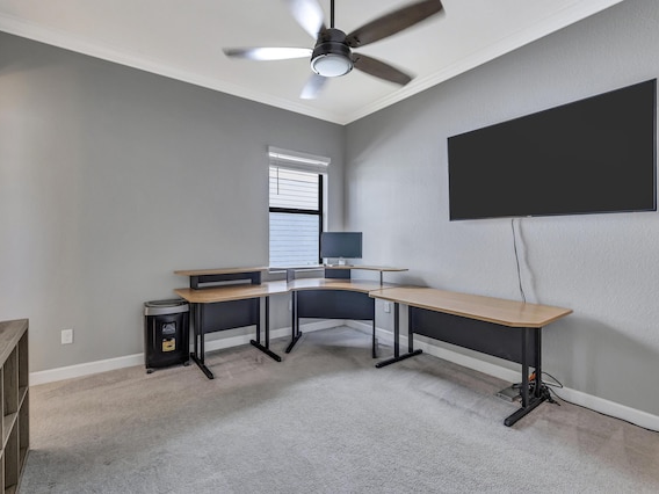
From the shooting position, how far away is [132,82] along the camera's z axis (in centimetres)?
300

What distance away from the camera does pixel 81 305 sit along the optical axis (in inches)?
110

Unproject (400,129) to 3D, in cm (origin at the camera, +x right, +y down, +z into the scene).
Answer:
(81, -134, 373)

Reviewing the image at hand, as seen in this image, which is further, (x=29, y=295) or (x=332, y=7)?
(x=29, y=295)

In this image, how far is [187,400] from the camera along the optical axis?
7.94 ft

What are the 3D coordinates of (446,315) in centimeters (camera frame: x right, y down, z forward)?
(109, 64, 305)

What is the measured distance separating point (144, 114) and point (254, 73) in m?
1.13

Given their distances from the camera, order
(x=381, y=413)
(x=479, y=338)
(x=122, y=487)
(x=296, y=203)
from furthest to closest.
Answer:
1. (x=296, y=203)
2. (x=479, y=338)
3. (x=381, y=413)
4. (x=122, y=487)

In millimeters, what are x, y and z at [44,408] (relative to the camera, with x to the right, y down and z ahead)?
(-1998, 1134, 2266)

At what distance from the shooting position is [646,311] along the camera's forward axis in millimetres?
2102

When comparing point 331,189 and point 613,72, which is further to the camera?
point 331,189

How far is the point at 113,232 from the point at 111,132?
0.89m

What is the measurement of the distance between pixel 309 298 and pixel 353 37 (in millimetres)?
2730

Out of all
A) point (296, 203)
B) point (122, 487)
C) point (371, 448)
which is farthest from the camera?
point (296, 203)

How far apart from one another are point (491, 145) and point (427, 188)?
0.80 meters

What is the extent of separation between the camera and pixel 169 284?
127 inches

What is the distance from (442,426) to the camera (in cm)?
213

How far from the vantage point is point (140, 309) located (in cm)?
306

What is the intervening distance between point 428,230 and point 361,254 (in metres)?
0.83

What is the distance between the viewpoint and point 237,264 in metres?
3.65

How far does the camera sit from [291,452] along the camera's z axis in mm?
1857

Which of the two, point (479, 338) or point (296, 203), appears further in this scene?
point (296, 203)

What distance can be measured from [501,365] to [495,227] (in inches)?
47.1
